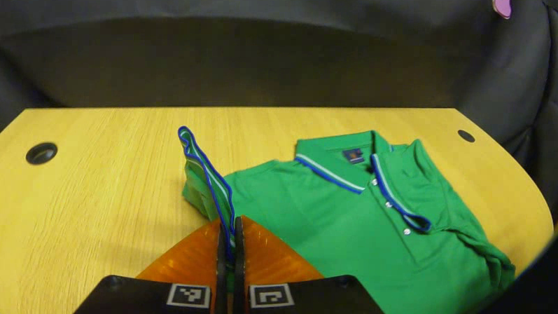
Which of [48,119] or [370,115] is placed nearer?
[48,119]

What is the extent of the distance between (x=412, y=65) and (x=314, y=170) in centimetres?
34.9

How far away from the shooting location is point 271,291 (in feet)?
0.229

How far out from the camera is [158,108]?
32.2 centimetres

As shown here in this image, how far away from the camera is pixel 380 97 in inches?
16.36

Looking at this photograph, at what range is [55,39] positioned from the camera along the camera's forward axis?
0.150 metres

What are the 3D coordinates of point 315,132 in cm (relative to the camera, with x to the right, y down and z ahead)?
(6.0, -4.4, 35.8)

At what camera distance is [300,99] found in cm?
36.5

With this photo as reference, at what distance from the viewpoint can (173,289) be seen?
63 millimetres

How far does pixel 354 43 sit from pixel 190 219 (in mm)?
364

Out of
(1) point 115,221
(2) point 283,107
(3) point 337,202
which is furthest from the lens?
(2) point 283,107

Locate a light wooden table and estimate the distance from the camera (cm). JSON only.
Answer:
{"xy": [80, 207], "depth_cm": 16.7}

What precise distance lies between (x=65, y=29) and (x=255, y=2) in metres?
0.279

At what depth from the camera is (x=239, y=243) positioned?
4.49 inches

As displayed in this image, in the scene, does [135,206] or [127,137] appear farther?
[127,137]

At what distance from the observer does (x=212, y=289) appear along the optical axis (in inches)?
2.86

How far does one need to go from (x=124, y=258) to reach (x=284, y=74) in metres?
0.337

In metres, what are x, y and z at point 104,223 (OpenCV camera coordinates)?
(-0.168, 0.084, 0.167)
